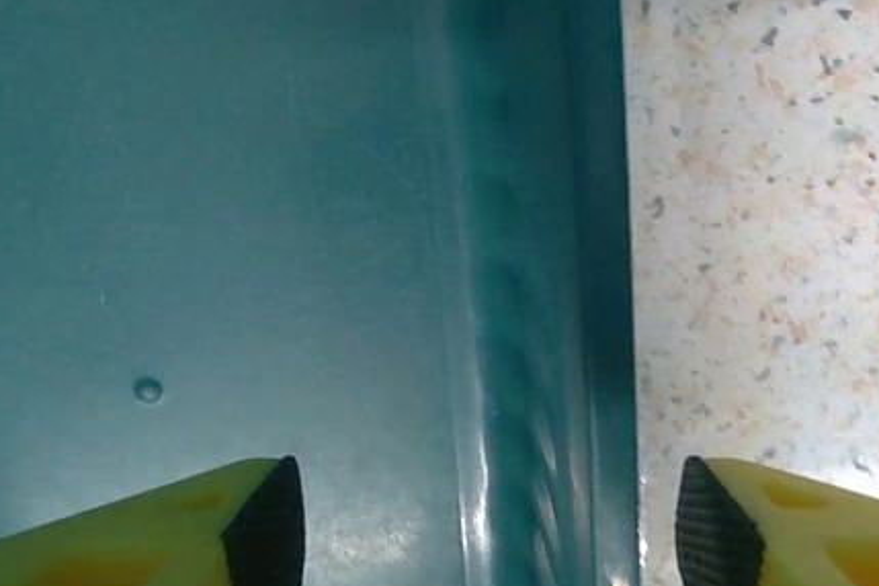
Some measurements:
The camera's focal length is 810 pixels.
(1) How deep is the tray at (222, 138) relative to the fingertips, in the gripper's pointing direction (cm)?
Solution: 6.7cm.
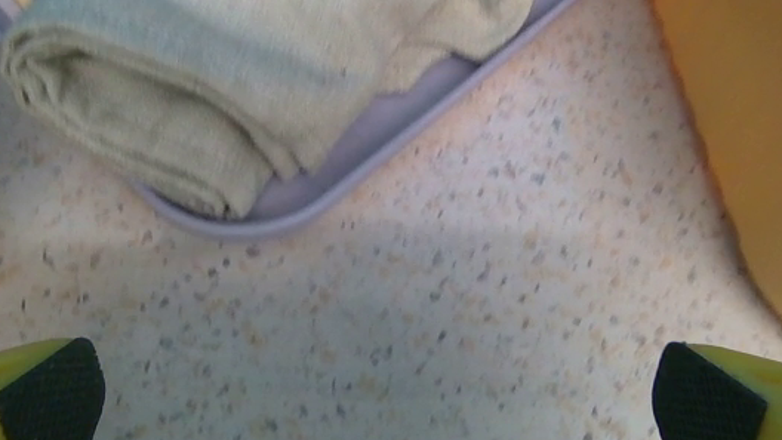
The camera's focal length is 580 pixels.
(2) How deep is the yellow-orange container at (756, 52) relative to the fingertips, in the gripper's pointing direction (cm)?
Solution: 10.0cm.
